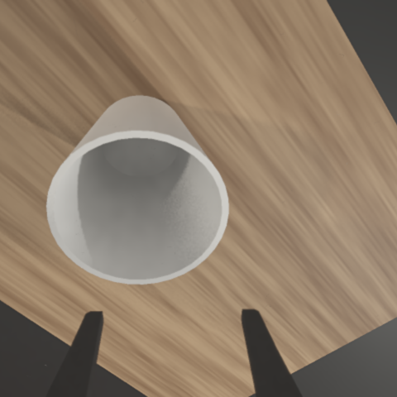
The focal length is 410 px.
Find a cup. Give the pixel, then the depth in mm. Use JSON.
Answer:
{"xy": [137, 197], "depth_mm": 248}

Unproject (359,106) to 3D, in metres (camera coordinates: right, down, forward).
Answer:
(0.101, -0.058, 0.263)

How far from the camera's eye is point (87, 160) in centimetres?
22.1

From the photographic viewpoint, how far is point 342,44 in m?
0.242

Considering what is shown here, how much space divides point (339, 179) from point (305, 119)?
0.055 metres

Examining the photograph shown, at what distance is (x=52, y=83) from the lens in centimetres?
23.2

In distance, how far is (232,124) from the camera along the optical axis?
0.259 meters

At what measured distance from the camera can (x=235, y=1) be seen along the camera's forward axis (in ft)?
0.731

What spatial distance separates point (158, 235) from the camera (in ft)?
0.722

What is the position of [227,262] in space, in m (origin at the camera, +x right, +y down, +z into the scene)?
(0.022, 0.049, 0.315)

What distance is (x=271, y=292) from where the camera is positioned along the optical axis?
33.7 centimetres

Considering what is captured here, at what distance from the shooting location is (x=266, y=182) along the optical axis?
284 millimetres

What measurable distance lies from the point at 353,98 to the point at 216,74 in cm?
8.9

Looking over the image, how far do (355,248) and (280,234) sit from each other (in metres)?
0.064

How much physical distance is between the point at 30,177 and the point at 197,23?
0.142 metres
